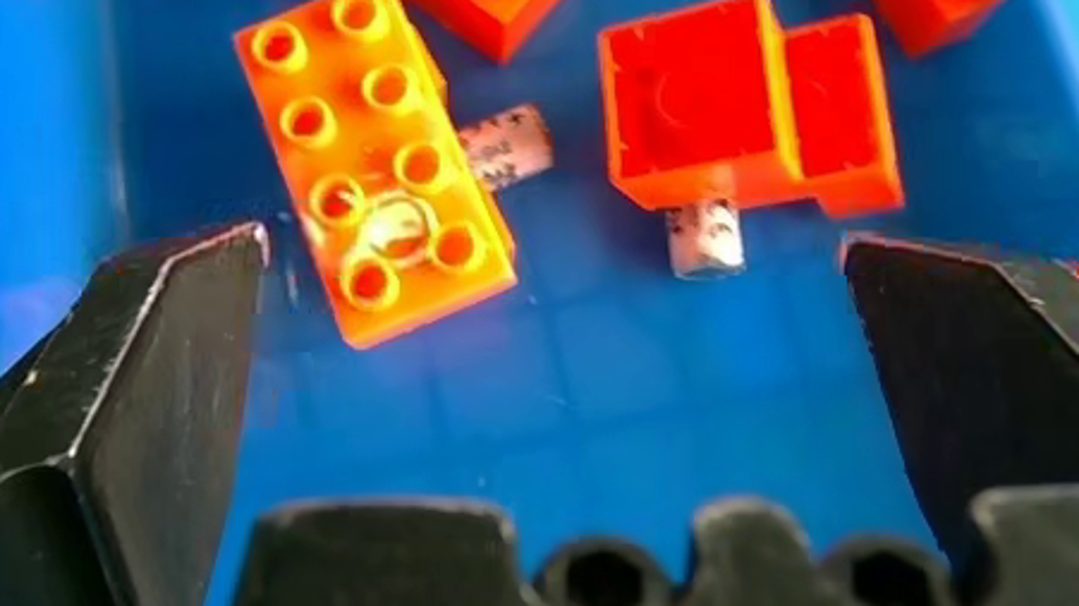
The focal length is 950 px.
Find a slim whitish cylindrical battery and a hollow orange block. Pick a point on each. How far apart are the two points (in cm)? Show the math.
Slim whitish cylindrical battery: pixel (706, 226), depth: about 17.7 cm
Hollow orange block: pixel (410, 238), depth: about 15.8 cm
Difference across the image: about 5.4 cm
Depth difference = 17.7 - 15.8 = 1.9 cm
Total distance = sqrt(difference across the image^2 + depth difference^2) = sqrt(5.4^2 + 1.9^2) = 5.7 cm
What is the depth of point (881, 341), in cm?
9.7
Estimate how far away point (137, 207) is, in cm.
18.3
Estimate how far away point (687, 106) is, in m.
0.165
